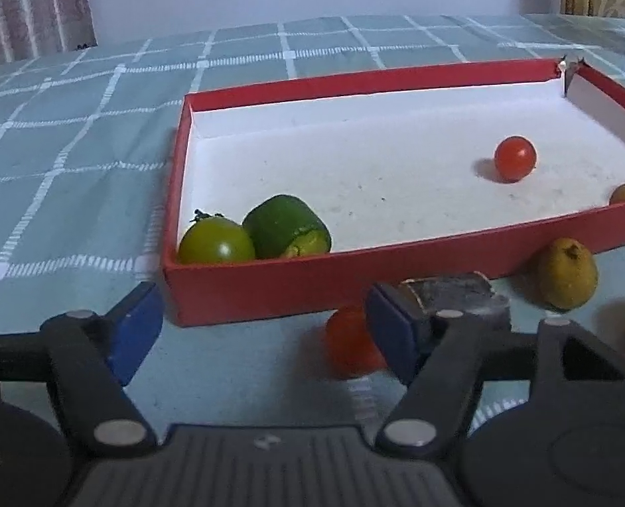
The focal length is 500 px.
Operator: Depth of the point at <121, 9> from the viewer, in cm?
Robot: 111.2
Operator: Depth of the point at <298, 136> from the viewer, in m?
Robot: 0.328
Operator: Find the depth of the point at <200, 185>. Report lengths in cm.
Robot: 28.5
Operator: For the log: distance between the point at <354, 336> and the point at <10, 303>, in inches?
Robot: 6.5
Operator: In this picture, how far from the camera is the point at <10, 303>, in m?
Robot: 0.208
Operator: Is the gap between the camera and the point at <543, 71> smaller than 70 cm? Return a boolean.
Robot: True
